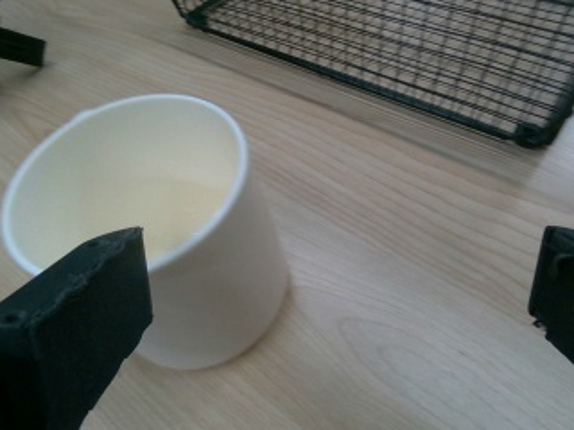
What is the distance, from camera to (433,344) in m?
0.171

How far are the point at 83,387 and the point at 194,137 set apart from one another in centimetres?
11.3

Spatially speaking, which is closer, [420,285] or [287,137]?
[420,285]

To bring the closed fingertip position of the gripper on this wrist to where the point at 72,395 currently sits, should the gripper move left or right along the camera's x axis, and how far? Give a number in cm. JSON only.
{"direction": "left", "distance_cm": 4.8}

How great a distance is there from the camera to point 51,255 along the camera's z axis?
0.139m

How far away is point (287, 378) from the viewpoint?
0.172 meters

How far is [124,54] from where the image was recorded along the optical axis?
0.354 meters

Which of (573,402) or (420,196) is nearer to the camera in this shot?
(573,402)

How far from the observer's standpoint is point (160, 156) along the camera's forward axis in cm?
17.2

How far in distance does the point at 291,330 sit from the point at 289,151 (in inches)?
4.68

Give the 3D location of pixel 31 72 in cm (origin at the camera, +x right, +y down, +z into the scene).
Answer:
(-22.8, -12.8, 35.8)

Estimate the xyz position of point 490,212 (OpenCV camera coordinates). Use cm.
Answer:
(11.1, -0.1, 20.6)

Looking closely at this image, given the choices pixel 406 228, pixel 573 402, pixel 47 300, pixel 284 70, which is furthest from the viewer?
pixel 284 70

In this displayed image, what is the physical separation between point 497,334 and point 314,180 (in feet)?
0.417

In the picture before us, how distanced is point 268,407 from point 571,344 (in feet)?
0.414

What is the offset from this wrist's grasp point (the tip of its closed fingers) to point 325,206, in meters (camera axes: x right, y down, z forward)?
(0.008, -0.011, 0.112)

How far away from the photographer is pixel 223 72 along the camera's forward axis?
317 millimetres

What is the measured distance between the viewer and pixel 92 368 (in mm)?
68

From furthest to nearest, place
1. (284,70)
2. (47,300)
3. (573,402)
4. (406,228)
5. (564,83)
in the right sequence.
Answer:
(284,70) > (564,83) > (406,228) > (573,402) > (47,300)

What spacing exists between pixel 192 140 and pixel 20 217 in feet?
0.216

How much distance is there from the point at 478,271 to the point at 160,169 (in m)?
0.159

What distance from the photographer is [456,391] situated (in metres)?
0.158

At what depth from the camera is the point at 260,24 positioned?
34.7cm

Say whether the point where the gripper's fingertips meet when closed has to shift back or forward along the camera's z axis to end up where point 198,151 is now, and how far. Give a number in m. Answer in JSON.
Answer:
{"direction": "forward", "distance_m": 0.055}

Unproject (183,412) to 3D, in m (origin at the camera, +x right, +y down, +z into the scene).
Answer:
(-0.044, 0.086, 0.170)

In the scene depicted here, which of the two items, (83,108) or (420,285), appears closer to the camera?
(420,285)

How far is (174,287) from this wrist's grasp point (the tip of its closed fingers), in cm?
5.2
